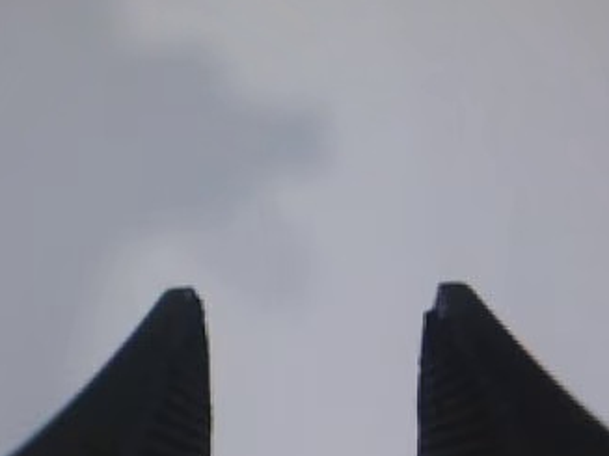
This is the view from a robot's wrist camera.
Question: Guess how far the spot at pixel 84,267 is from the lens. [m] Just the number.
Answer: 0.349

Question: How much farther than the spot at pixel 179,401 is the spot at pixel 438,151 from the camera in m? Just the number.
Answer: 0.269

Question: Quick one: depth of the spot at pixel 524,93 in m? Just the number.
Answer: 0.370

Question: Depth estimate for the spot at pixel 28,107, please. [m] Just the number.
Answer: 0.352

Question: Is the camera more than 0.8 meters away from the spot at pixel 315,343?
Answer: No

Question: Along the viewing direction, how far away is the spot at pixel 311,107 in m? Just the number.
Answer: 0.362

